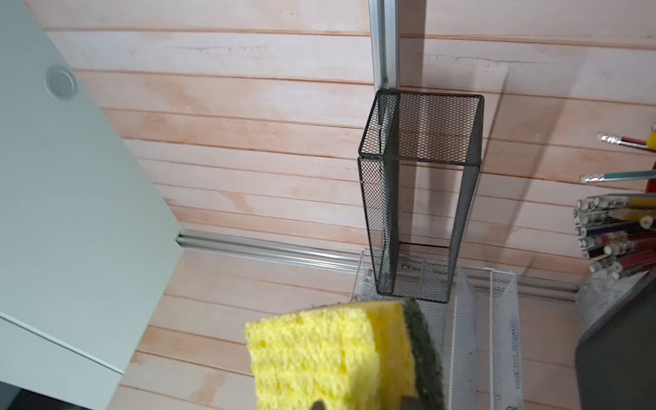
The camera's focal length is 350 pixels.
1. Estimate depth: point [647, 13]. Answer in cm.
It's roughly 33.9 cm from the lens.
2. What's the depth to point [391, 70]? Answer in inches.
17.2 in from the camera.
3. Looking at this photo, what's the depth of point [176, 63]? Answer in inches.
Close to 24.0 in.
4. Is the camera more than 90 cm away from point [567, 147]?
no
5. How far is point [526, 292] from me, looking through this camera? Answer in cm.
It's 71.9 cm away.
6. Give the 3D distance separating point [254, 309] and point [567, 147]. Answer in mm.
About 711 mm, straight-line.
